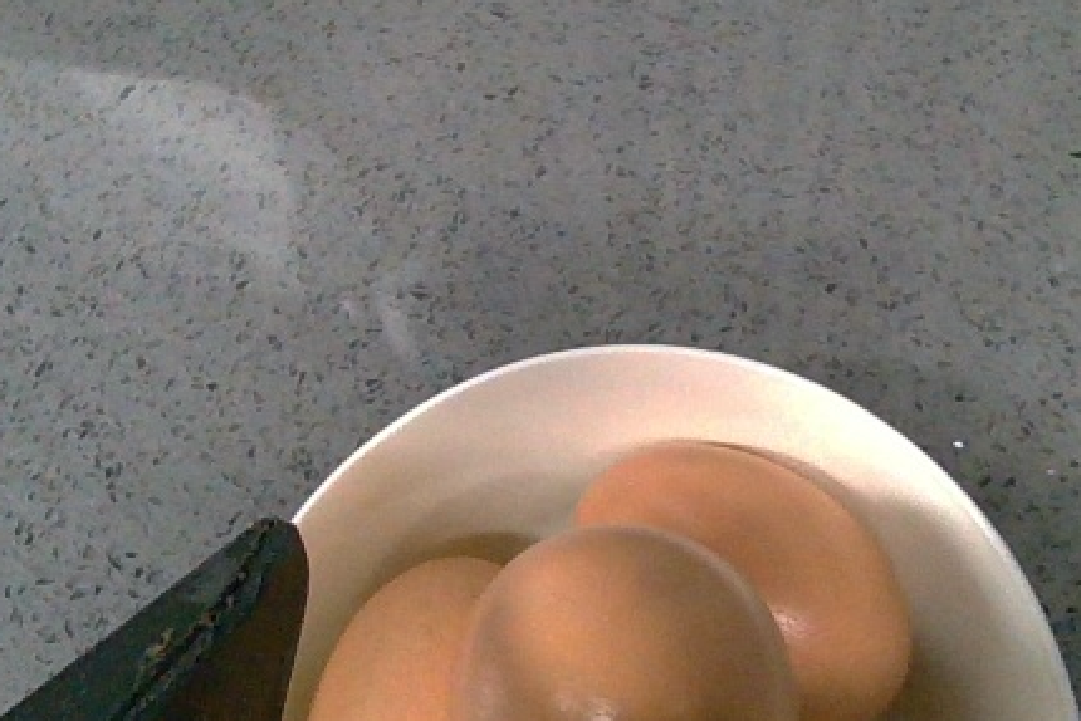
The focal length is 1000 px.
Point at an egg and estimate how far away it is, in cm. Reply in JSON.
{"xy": [823, 576], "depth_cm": 14.7}
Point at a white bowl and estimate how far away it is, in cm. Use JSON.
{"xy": [443, 463], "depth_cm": 16.1}
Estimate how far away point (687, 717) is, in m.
0.099
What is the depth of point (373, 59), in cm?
27.6
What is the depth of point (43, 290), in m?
0.240
